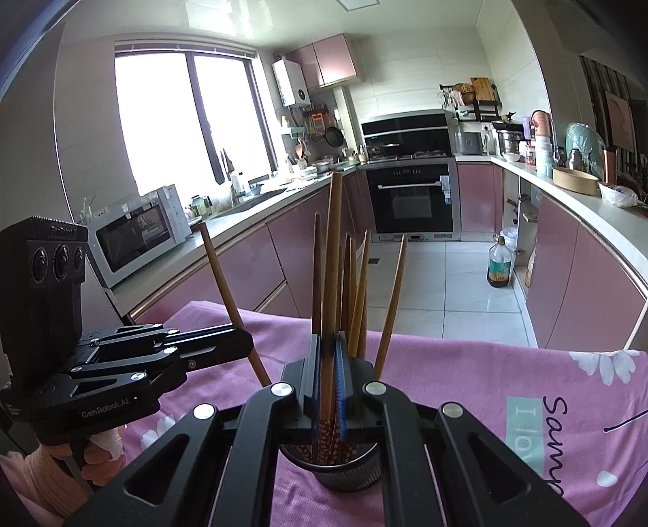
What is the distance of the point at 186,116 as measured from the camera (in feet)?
4.02

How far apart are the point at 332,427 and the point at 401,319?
1.36m

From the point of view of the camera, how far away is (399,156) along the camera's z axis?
2055 mm

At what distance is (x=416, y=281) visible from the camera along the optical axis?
1.71 meters

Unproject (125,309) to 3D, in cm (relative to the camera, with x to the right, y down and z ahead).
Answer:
(-55.2, 8.4, 52.0)

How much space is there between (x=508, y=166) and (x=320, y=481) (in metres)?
1.73

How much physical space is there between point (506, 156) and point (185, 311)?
1.95 meters

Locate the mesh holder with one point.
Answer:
(350, 470)

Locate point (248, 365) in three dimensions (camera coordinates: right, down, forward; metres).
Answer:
(-0.114, 0.128, 0.345)

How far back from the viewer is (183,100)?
1167 millimetres

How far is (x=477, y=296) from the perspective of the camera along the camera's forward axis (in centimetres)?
138.4

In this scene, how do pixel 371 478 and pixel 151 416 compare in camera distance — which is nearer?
pixel 371 478

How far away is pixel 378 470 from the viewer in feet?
0.53

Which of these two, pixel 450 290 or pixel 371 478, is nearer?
pixel 371 478

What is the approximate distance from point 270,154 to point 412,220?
1470 mm

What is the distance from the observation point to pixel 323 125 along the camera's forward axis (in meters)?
2.31

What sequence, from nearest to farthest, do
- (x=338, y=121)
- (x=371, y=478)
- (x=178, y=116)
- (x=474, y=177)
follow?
1. (x=371, y=478)
2. (x=178, y=116)
3. (x=474, y=177)
4. (x=338, y=121)

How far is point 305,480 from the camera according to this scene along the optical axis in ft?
0.60
